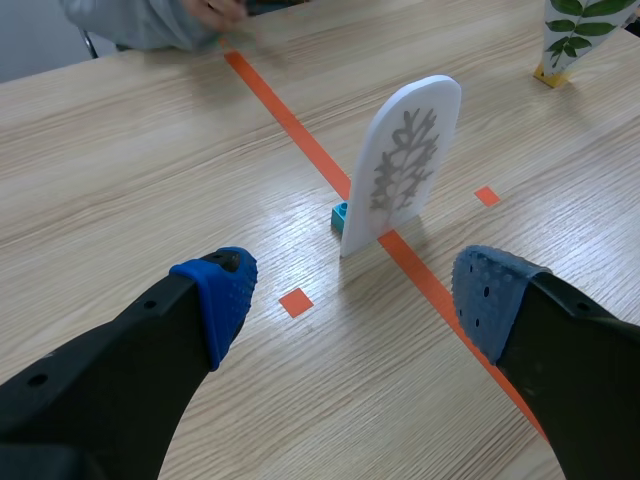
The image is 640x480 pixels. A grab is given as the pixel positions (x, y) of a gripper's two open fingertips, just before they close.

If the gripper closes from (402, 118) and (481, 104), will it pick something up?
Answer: No

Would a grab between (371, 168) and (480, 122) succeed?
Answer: No

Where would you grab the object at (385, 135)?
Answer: [[355, 147], [463, 106]]

